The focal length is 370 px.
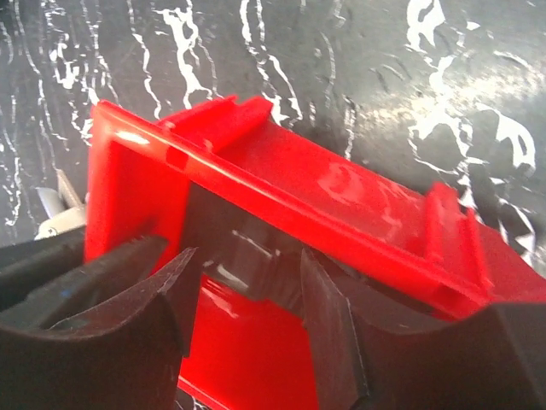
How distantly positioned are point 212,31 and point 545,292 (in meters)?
0.228

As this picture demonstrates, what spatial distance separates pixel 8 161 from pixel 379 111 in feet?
1.243

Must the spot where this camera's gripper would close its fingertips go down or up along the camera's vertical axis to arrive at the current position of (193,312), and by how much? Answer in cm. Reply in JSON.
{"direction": "down", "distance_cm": 2.2}

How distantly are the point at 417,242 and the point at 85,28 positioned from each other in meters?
0.309

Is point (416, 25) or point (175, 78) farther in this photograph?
point (175, 78)

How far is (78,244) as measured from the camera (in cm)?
15.4

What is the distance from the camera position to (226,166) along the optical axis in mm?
112

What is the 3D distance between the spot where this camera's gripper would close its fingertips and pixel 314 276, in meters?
0.036

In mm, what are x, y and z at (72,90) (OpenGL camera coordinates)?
(-176, 101, -315)

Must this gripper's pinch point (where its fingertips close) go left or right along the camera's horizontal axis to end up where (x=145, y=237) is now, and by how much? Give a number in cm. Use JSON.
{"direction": "left", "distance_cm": 4.9}

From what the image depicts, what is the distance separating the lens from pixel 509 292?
0.113 meters

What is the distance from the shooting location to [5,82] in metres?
0.360

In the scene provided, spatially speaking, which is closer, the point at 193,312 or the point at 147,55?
the point at 193,312

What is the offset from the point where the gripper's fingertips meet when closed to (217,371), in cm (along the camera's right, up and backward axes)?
(-1.8, -6.3, -3.3)

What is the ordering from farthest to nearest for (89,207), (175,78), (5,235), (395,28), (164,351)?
(5,235), (175,78), (395,28), (89,207), (164,351)

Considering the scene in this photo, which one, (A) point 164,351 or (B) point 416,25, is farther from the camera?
(B) point 416,25

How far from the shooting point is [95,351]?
0.059m

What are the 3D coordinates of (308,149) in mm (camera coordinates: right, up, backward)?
(16, 26, -173)

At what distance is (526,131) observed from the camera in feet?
0.580

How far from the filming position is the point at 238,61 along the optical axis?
23.9cm

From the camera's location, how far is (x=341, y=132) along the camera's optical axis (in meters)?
0.215

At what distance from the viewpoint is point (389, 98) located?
202 millimetres

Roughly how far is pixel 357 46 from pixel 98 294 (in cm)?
18.0

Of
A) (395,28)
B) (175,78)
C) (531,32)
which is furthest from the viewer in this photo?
(175,78)

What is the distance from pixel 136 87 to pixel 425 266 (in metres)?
0.254

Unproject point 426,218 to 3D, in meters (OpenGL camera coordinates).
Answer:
(0.058, -0.005, -0.141)

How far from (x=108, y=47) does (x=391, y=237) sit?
0.272 m
